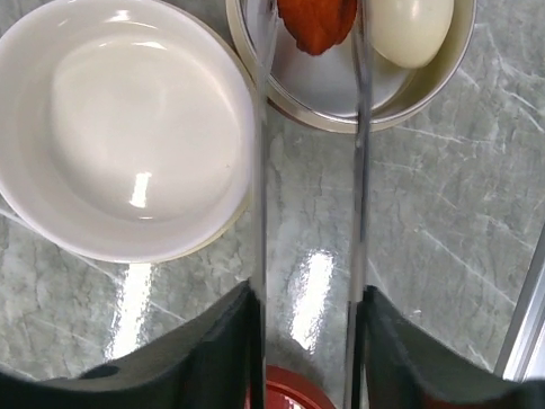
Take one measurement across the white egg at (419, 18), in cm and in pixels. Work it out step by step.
Physical span ≈ 4.0 cm
Edge pixels: (369, 18), (452, 18)
Span in pixels = 452 - 369 = 83 px
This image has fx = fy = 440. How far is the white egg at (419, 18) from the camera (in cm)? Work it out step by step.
Depth = focal length · physical span / span in pixels = 440 · 4.0 / 83 = 21.2 cm
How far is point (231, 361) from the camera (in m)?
0.102
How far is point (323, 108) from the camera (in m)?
0.245
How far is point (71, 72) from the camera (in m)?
0.207
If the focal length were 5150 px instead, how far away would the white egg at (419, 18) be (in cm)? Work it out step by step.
Depth = focal length · physical span / span in pixels = 5150 · 4.0 / 83 = 248.2 cm
